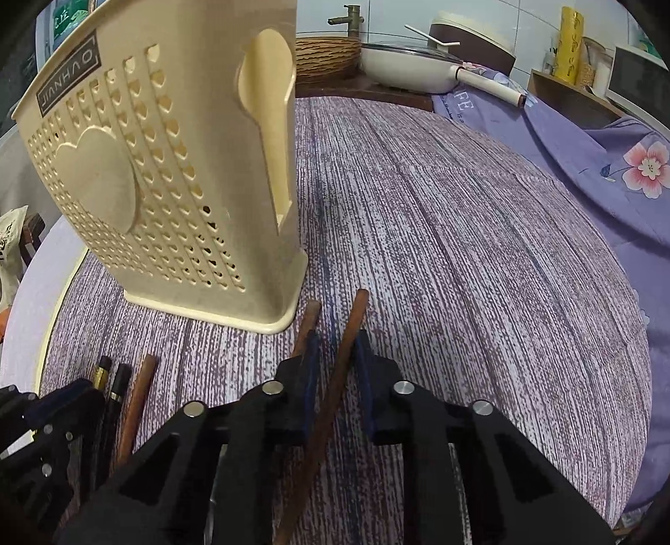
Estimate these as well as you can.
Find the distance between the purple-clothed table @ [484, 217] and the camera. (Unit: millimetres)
200 mm.

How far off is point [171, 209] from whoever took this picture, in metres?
0.074 m.

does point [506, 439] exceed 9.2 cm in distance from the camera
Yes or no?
No.

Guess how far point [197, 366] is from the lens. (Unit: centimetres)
12.0 cm.

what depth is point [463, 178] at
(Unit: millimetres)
239 mm.

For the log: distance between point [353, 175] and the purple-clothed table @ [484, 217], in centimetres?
12.6 cm.

